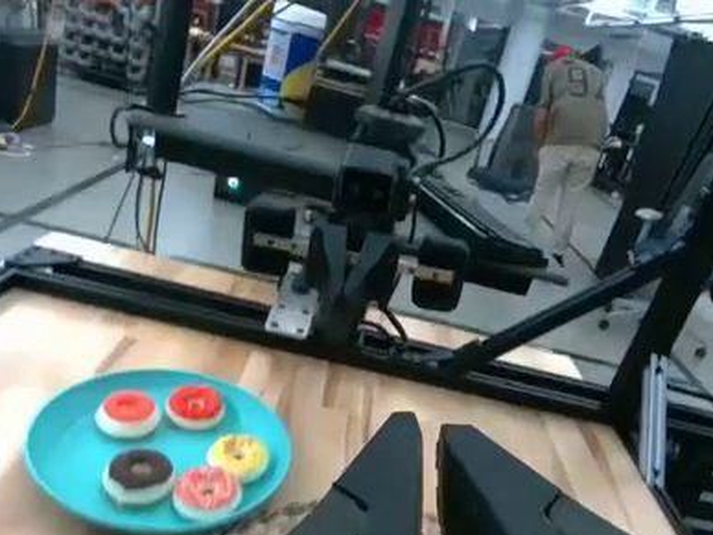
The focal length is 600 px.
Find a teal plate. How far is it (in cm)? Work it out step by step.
Position in the image: (63, 469)
Edges: (23, 452), (292, 452)
Span in the image = 292 - 23 = 269 px
Physical span ~ 19.5 cm
Distance = focal length * physical span / span in the image = 600 * 19.5 / 269 = 43.5 cm
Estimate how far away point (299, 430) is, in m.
0.564
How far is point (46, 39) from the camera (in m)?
4.253
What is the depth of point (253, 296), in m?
0.772
